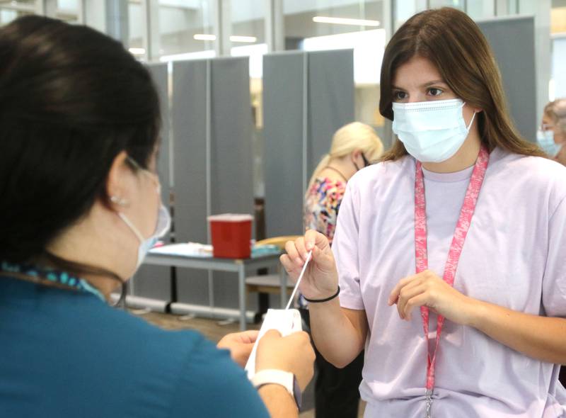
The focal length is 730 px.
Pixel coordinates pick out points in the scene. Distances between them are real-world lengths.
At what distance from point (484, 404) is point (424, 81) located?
2.21 ft

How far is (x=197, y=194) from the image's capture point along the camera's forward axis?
6.91 metres

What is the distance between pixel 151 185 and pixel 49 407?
0.98 ft

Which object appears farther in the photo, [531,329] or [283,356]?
[531,329]

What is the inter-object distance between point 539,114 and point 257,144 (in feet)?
8.26

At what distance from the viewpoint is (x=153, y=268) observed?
7.28 meters

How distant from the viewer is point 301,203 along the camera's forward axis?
6.30m

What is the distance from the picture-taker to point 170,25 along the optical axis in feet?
25.0

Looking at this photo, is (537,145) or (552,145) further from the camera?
(552,145)

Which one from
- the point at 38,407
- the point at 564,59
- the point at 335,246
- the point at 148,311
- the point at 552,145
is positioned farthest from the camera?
the point at 148,311

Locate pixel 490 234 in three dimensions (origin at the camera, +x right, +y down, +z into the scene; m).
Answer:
(0.43, 0.05, 1.51)

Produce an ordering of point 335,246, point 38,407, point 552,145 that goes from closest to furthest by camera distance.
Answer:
point 38,407
point 335,246
point 552,145

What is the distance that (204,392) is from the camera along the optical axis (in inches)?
32.3

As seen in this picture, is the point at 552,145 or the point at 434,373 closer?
the point at 434,373

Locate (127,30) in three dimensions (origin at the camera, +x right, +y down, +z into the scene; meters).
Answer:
(-1.67, -1.92, 7.88)

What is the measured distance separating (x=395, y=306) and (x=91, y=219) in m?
0.87

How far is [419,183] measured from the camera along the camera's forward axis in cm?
163

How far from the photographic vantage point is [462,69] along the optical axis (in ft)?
5.00

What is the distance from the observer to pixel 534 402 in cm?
145

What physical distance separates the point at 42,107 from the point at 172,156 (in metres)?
6.38

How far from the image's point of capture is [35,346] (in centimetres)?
80

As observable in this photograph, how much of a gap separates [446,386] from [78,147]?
3.18 feet

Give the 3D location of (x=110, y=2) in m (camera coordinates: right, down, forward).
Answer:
(-1.86, -2.21, 7.86)
